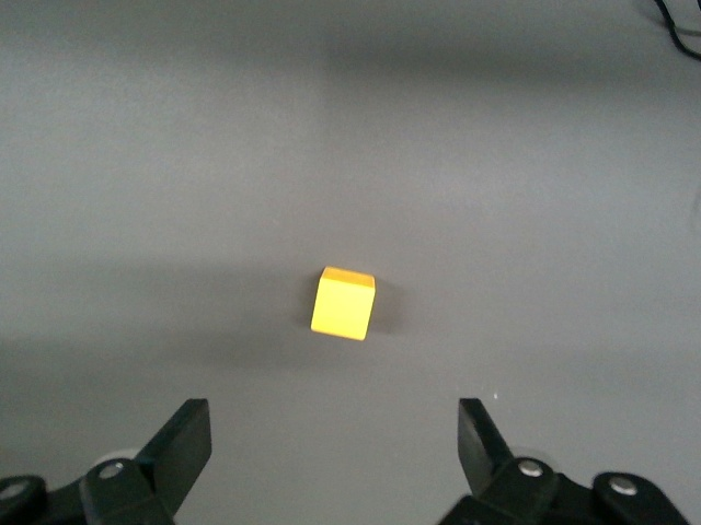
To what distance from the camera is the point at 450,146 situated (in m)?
0.397

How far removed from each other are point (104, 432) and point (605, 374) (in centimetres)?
53.9

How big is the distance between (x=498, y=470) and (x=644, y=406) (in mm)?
443

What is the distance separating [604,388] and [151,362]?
47.6cm

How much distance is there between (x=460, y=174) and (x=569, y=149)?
0.104 meters

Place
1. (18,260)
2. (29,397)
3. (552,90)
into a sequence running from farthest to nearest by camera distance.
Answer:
1. (29,397)
2. (18,260)
3. (552,90)

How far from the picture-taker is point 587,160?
0.398 metres

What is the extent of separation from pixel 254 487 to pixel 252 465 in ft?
0.090

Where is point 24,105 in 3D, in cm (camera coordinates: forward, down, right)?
(39.5, -15.0, -31.0)

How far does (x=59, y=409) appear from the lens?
1.489 ft

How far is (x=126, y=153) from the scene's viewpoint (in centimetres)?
40.2

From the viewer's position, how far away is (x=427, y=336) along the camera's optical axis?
0.433 meters

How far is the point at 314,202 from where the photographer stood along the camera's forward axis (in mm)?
408

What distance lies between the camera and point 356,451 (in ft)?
1.505

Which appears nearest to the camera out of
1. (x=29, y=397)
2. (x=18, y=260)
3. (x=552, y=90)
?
(x=552, y=90)

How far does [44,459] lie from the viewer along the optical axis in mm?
466

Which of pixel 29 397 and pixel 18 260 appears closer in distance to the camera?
pixel 18 260

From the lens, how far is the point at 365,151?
399 millimetres

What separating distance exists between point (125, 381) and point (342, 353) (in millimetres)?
233

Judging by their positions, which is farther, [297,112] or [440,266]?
[440,266]

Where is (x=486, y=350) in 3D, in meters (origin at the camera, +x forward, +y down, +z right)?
(0.435, 0.089, 0.137)

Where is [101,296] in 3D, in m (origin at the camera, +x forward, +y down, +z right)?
(0.430, 0.034, -0.258)

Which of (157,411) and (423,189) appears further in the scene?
(157,411)
